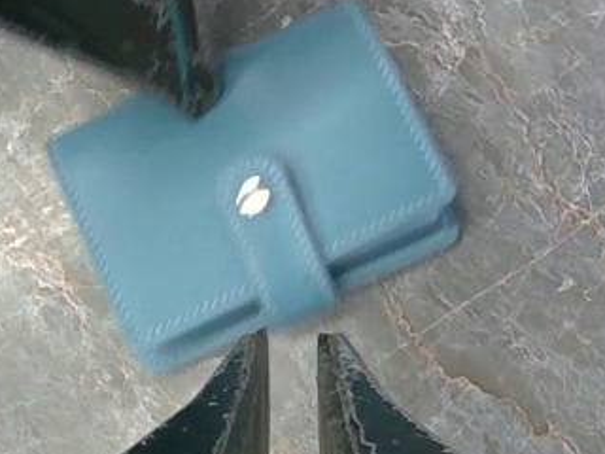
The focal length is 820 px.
measured depth of the card holder seen at column 148, row 207	24.2 cm
point-to-point distance the spot at pixel column 93, row 386–the spot at pixel column 588, row 154	16.8 cm
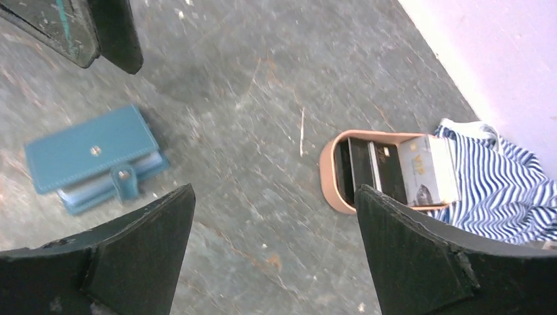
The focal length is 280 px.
measured depth of the striped cloth seen at column 500, row 190	40.7 cm
point-to-point distance the striped cloth seen at column 500, row 190–the pink case seen at column 327, row 172	27.1 cm
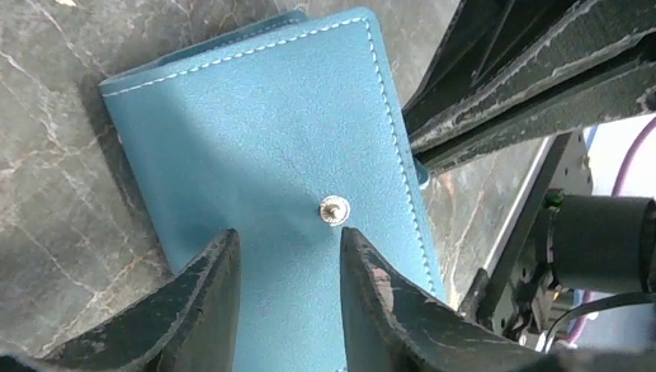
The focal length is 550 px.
measured depth of the closed wallet seen at column 256, row 108	14.3 cm
point-to-point distance the closed wallet seen at column 256, row 108–the spot at pixel column 522, row 156	26.6 cm
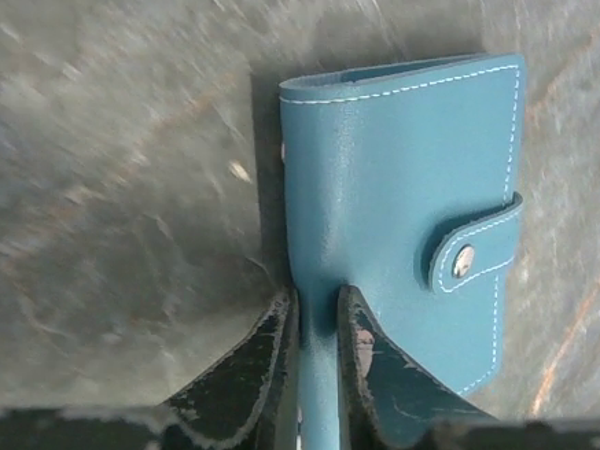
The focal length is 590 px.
measured depth of the card holder seen at column 407, row 211	14.5 cm
point-to-point distance the card holder seen at column 407, row 211–the spot at pixel column 474, row 51	6.0 cm
